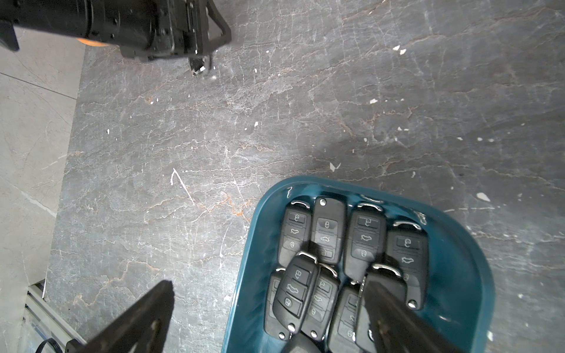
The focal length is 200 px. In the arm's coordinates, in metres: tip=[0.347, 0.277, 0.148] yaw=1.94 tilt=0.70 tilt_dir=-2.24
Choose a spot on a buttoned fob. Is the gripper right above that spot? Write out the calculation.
Buttoned fob: pixel (407, 243)
Where the gripper would land: (318, 244)
Offset right in the picture ≈ 0.077 m
Offset up in the picture ≈ 0.007 m
Picture right, in the arm's axes = (cos(yaw), sin(yaw)) = (cos(1.94), sin(1.94)) = (-0.361, 0.933)
Picture up, in the arm's axes = (-sin(yaw), cos(yaw)) = (-0.933, -0.361)
Move = offset right * picture right + offset up * picture up = 0.077 * (-0.361, 0.933) + 0.007 * (-0.933, -0.361) = (-0.034, 0.069) m
Goal = tip + move = (0.347, 0.277) + (-0.034, 0.069) = (0.313, 0.346) m
Length of the move = sqrt((-0.034)^2 + 0.069^2) = 0.077 m
Lined up (within 0.02 m)? 0.077 >= 0.02, so no
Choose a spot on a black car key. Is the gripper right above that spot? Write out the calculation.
Black car key: pixel (363, 248)
Where the gripper would land: (318, 244)
Offset right in the picture ≈ 0.043 m
Offset up in the picture ≈ 0.000 m
Picture right, in the arm's axes = (cos(yaw), sin(yaw)) = (cos(1.94), sin(1.94)) = (-0.361, 0.933)
Picture up, in the arm's axes = (-sin(yaw), cos(yaw)) = (-0.933, -0.361)
Move = offset right * picture right + offset up * picture up = 0.043 * (-0.361, 0.933) + 0.000 * (-0.933, -0.361) = (-0.016, 0.040) m
Goal = tip + move = (0.347, 0.277) + (-0.016, 0.040) = (0.331, 0.317) m
Length of the move = sqrt((-0.016)^2 + 0.040^2) = 0.043 m
Lined up (within 0.02 m)? 0.043 >= 0.02, so no
